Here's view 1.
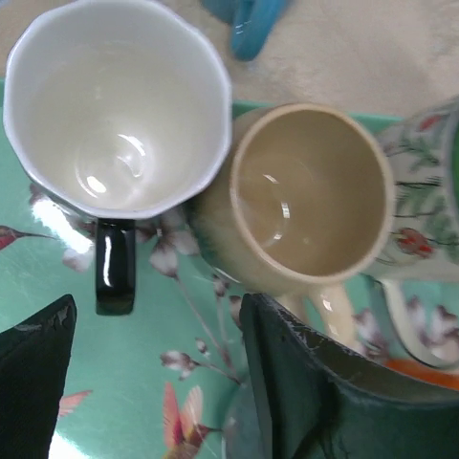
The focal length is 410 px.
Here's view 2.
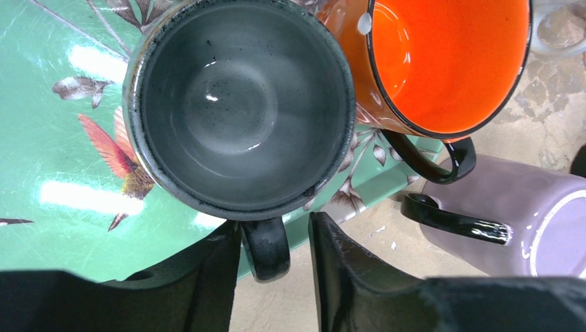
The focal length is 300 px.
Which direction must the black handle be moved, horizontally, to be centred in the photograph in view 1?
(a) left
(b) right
b
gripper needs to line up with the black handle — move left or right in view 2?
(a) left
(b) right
b
